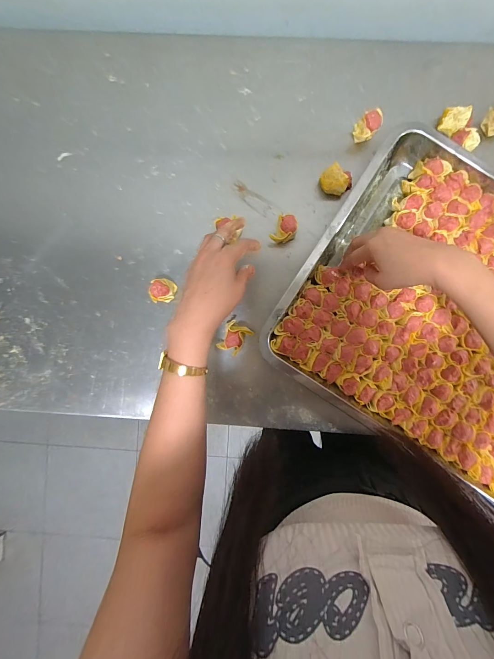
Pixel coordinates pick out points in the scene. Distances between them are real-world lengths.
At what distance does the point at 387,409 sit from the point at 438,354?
108mm

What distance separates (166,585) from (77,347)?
1.197 feet

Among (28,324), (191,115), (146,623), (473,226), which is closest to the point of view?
(146,623)

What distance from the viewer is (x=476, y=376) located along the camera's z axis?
39.8 centimetres

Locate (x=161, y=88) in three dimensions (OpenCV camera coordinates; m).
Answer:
(-0.128, -0.373, 0.443)

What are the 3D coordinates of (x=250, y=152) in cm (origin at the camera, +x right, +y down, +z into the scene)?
(0.8, -27.5, 43.7)

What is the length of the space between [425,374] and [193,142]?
48.9 cm

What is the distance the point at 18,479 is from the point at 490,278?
179.0 cm

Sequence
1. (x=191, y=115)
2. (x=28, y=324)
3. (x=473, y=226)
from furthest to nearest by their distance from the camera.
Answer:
1. (x=28, y=324)
2. (x=191, y=115)
3. (x=473, y=226)

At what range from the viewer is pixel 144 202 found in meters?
0.462

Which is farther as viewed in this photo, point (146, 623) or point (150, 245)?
point (150, 245)

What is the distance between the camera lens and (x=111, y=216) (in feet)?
1.534

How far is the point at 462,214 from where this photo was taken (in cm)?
38.2

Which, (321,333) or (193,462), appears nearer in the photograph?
(193,462)

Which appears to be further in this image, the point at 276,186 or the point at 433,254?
the point at 276,186

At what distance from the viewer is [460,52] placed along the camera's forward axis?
40.0 centimetres

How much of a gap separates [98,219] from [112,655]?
0.485 meters

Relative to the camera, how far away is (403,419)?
415mm

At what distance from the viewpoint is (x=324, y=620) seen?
0.160 m

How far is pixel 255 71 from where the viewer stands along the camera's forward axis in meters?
0.430

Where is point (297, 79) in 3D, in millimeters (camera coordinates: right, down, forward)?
(79, -384, 424)

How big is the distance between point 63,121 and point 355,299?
53.0 cm

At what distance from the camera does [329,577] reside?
0.176m
